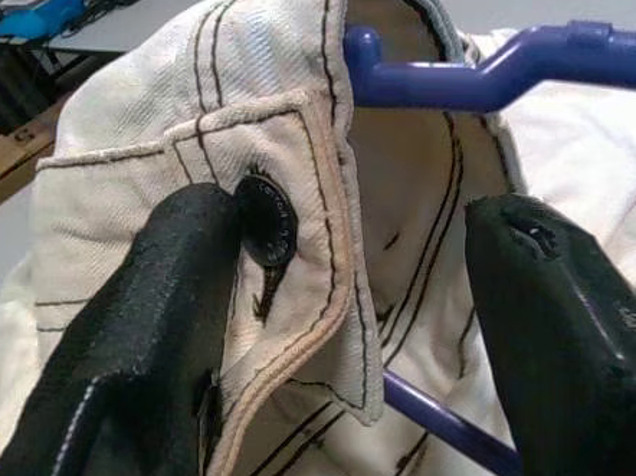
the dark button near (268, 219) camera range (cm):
9.6
